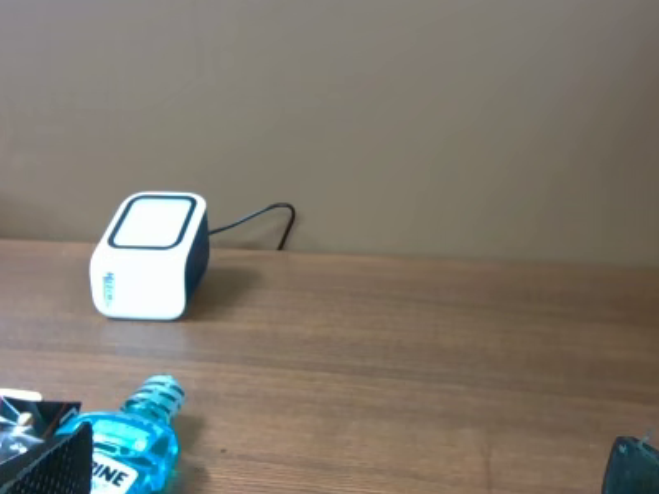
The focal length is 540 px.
the point at (633, 142) depth (from camera) (centimeters): 54.4
the point at (564, 93) depth (from camera) (centimeters): 53.5
the point at (66, 396) depth (from camera) (centimeters): 39.8
the point at (63, 274) depth (from camera) (centimeters): 59.1
the point at (615, 489) depth (from camera) (centimeters): 8.8
the point at (509, 259) depth (from camera) (centimeters): 61.3
depth reading for the point at (560, 223) (centimeters): 58.9
